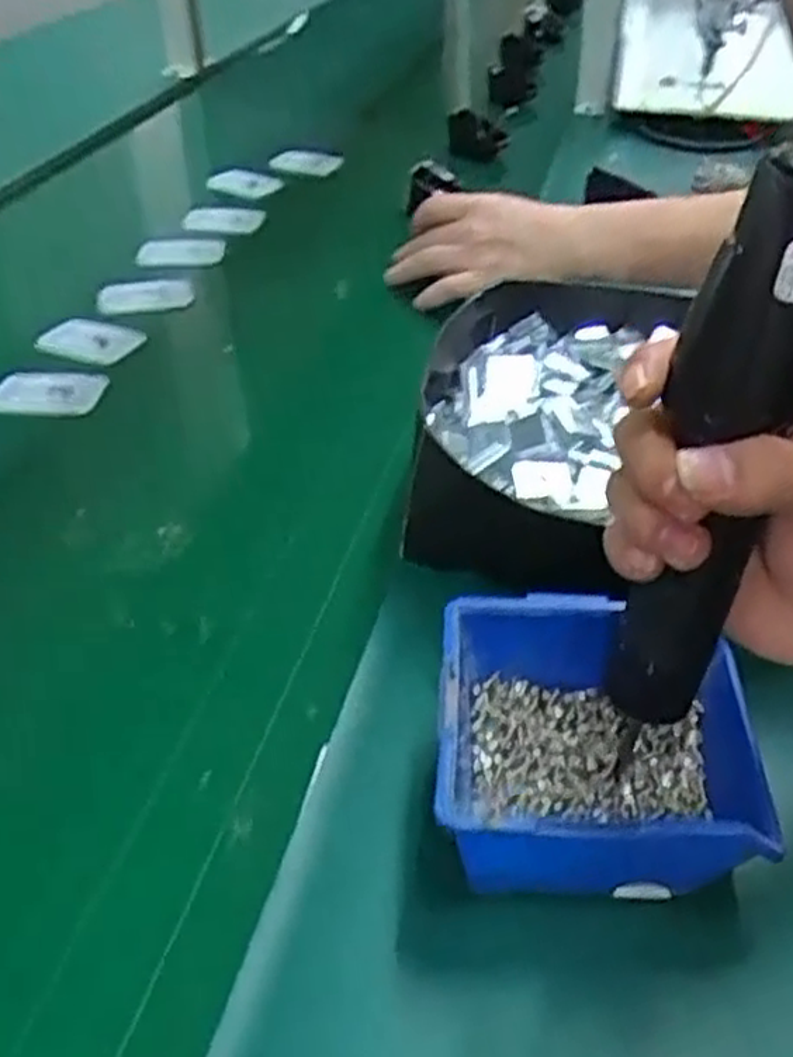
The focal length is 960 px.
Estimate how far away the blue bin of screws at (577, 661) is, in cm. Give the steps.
Edge pixels: (432, 798), (774, 800)
Physical size ≈ 13.5 cm
Apparent size = √((774 - 432)² + (800 - 798)²) = 342 px
Depth = focal length × physical size / apparent size = 960 × 13.5 / 342 = 37.9 cm
